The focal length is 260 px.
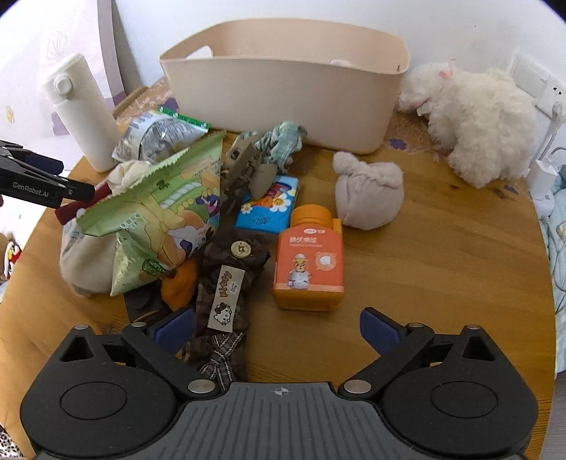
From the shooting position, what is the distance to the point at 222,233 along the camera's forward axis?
200mm

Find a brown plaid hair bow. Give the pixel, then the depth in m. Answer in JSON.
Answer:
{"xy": [226, 300], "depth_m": 0.182}

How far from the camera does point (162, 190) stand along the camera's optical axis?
0.155 meters

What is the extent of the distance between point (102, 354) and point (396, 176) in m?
0.218

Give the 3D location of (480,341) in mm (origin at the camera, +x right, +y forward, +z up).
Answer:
(72, 64, -34)

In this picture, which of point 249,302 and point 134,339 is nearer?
point 134,339

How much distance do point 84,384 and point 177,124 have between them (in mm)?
253

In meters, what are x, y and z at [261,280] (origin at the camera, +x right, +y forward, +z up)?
(-0.008, 0.211, -0.030)

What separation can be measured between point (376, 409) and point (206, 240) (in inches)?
6.40

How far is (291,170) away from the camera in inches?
10.10

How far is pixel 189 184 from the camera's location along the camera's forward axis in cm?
16.5

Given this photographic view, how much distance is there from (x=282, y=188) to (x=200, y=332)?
13.7 centimetres

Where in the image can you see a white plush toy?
(474, 116)

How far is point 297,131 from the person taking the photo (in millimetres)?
222

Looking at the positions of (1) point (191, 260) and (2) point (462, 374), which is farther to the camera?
(1) point (191, 260)

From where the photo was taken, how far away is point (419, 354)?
0.218ft

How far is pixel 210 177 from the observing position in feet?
0.572

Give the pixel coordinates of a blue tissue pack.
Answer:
[269,206]

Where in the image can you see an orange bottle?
[309, 262]

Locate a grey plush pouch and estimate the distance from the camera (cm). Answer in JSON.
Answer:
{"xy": [368, 194], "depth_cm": 19.3}

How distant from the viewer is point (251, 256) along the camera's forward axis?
0.193 m
